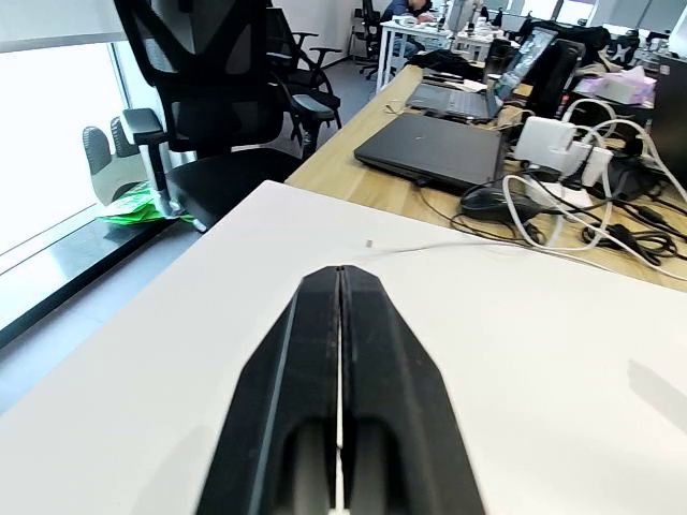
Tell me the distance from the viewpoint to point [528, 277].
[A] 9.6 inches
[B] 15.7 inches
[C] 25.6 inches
B
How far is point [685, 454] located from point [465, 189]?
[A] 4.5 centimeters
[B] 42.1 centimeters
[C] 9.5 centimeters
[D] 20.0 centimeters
B
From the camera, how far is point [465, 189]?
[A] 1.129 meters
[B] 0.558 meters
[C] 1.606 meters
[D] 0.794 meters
B
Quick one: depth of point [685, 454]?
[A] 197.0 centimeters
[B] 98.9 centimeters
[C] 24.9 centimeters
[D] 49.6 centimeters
C
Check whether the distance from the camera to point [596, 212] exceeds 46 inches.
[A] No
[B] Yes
A
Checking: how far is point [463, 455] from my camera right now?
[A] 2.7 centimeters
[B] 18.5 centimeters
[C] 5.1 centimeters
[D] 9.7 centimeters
C
